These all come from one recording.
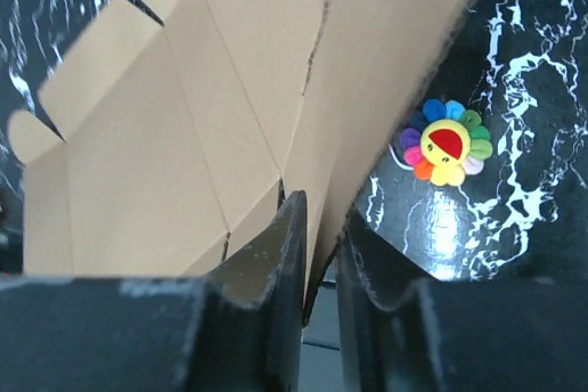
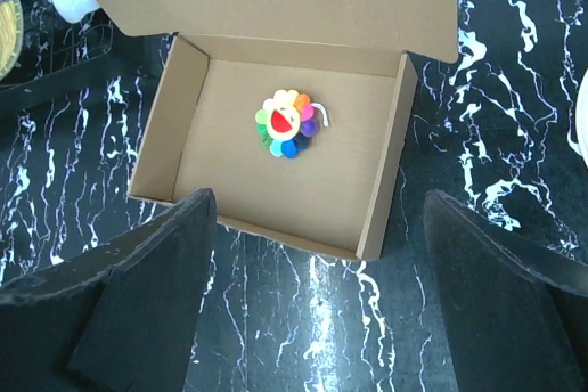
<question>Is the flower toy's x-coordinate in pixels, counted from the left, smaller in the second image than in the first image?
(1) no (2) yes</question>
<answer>(2) yes</answer>
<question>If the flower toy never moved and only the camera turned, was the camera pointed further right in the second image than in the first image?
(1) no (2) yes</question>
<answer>(2) yes</answer>
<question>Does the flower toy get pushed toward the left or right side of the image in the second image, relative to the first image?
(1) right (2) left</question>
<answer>(2) left</answer>
